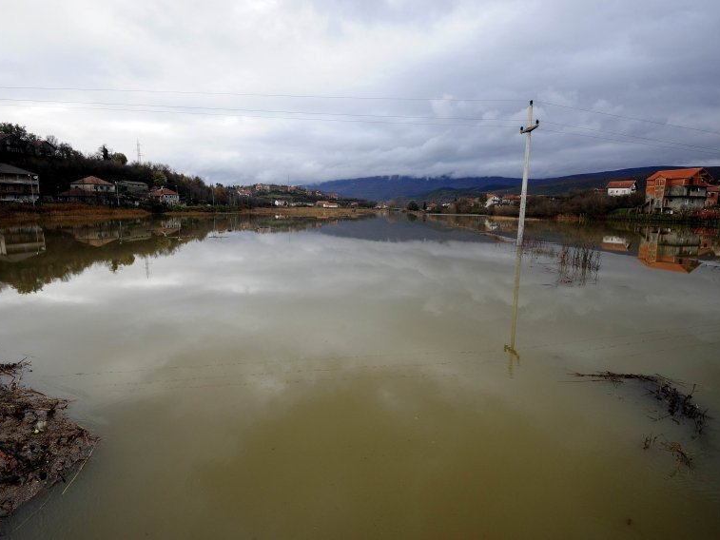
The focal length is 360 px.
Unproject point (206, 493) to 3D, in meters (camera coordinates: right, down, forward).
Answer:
(-1.43, 2.09, 3.35)

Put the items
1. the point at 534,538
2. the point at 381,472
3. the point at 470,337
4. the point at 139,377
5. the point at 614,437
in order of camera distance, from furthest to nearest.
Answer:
1. the point at 470,337
2. the point at 139,377
3. the point at 614,437
4. the point at 381,472
5. the point at 534,538

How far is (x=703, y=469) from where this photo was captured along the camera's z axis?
150 inches

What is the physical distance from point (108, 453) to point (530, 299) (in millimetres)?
9605

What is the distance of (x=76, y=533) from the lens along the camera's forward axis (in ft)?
9.58

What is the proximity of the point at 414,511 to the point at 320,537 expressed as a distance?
0.86 meters

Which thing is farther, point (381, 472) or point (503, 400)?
point (503, 400)

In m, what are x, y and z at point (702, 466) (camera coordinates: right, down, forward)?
(3.56, 2.04, 3.86)

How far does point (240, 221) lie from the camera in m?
48.3

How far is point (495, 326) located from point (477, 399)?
312cm

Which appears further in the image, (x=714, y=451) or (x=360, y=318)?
(x=360, y=318)

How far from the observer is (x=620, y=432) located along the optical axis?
442cm

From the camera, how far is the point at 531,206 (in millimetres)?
60480

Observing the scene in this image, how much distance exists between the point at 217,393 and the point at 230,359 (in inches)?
38.9

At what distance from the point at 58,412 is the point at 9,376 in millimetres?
1692

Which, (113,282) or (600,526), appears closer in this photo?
(600,526)

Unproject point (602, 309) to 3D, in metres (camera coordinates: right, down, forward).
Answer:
(6.09, 1.00, 9.27)

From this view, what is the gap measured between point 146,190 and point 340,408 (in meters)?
83.2

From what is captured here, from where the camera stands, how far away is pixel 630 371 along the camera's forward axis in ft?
19.6

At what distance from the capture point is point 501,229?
124ft

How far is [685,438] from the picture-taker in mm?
4305

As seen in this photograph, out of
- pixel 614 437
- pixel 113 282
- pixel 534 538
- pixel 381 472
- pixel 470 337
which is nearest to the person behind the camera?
pixel 534 538

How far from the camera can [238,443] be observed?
13.2 ft
